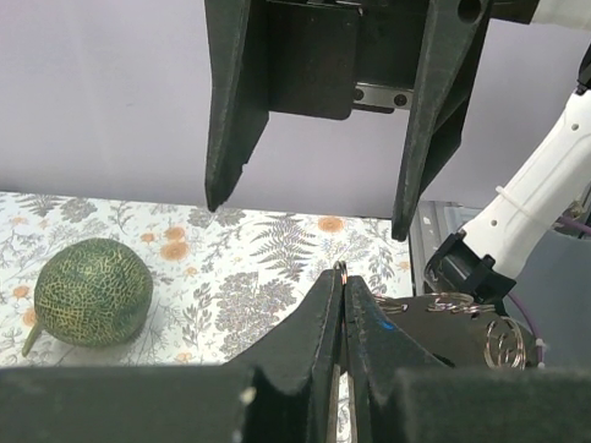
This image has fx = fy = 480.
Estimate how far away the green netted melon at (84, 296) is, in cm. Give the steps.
Real span: about 11.3 cm
Edge pixels: (79, 242), (90, 347)
Apparent span = sqrt((90 - 79)^2 + (347 - 242)^2) = 106 px
Distance from the camera = focal length * real span / apparent span = 480 * 11.3 / 106 = 51.2 cm
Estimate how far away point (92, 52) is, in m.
0.679
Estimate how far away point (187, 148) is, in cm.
76.7
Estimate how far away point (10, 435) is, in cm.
3.0
